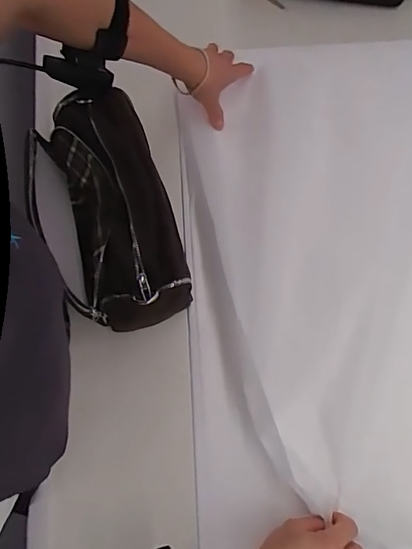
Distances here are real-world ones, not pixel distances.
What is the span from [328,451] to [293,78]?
1.661ft

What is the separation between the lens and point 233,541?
503 mm

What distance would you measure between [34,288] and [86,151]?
0.24 metres

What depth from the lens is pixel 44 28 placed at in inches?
16.19

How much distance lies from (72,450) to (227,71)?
520 millimetres

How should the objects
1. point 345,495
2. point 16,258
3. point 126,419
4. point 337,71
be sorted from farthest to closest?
point 337,71 → point 126,419 → point 345,495 → point 16,258

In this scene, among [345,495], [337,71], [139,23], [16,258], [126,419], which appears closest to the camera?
[16,258]

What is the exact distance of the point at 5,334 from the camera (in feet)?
1.05

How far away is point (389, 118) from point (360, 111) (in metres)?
0.04

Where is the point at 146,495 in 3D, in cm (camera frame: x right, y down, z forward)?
(-7.2, 26.5, 53.6)

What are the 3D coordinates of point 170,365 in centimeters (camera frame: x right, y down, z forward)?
(-4.4, 11.5, 56.5)

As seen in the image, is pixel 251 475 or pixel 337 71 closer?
pixel 251 475

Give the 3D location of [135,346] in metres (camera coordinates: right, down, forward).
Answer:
(-0.090, 0.092, 0.571)

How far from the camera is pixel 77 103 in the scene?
50.6 centimetres

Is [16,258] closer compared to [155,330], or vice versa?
[16,258]

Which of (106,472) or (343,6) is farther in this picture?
(343,6)

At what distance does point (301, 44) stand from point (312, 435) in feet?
1.82

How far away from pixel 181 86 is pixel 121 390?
0.40m

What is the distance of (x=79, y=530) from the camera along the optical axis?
51.7 centimetres

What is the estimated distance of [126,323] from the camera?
0.53 m

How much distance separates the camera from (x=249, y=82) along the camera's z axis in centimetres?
63.5

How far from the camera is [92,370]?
0.57m

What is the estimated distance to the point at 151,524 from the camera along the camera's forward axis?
52.2 centimetres
